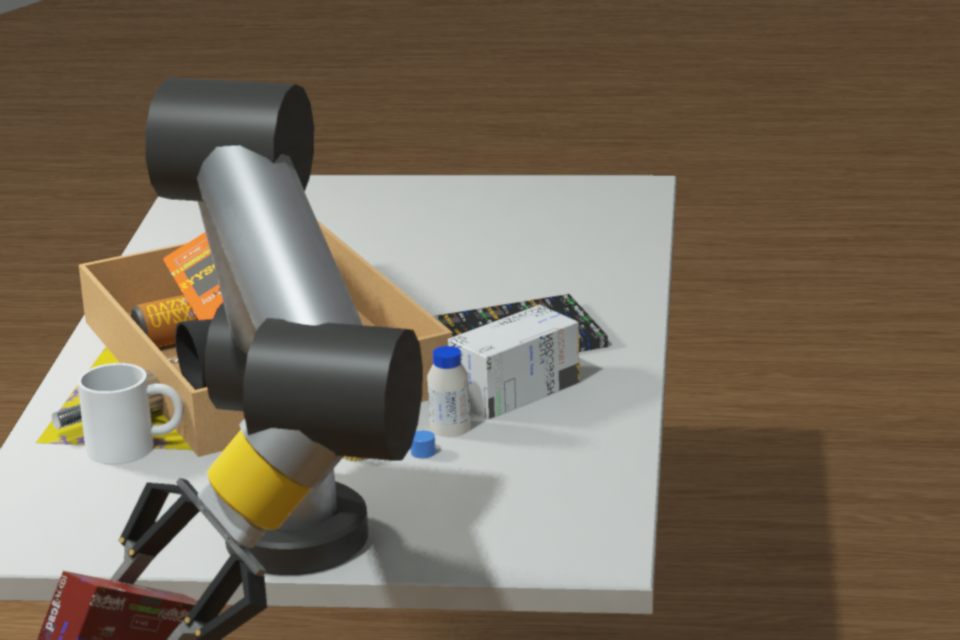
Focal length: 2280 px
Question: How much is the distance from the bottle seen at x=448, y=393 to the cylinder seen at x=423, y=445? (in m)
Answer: 0.07

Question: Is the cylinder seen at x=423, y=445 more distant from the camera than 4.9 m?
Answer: no

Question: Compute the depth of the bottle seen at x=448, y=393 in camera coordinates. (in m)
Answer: 2.40

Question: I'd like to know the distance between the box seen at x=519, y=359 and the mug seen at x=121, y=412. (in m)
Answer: 0.43

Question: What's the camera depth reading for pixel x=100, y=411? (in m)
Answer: 2.37

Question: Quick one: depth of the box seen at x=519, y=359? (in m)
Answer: 2.46

